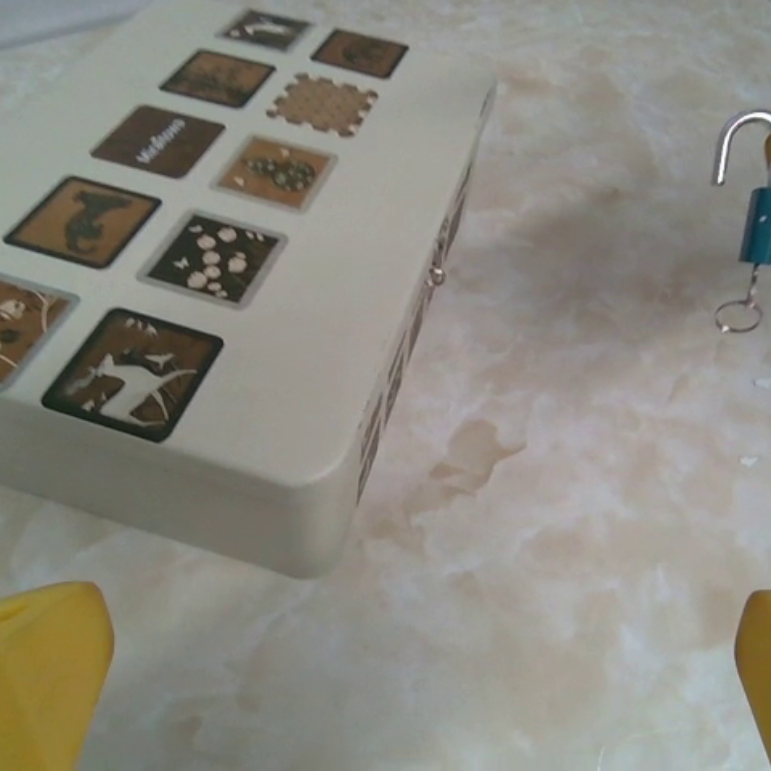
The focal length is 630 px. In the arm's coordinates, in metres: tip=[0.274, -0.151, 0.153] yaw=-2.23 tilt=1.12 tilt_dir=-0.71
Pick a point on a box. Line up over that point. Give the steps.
Box: at (180, 265)
Going straight down, the gripper lands at: (374, 762)
Offset right in the image ≈ -0.075 m
Offset up in the image ≈ 0.130 m
Image right, in the arm's axes = (cos(yaw), sin(yaw)) = (cos(-2.23), sin(-2.23)) = (-0.612, -0.790)
Image up, in the arm's axes = (-sin(yaw), cos(yaw)) = (0.790, -0.612)
Move = offset right * image right + offset up * image up = -0.075 * (-0.612, -0.790) + 0.130 * (0.790, -0.612) = (0.149, -0.020) m
Target = tip + move = (0.274, -0.151) + (0.149, -0.020) = (0.423, -0.171) m
Distance to move = sqrt(0.149^2 + (-0.020)^2) = 0.150 m
Lined up before the move (within 0.02 m)? 0.150 >= 0.02, so no
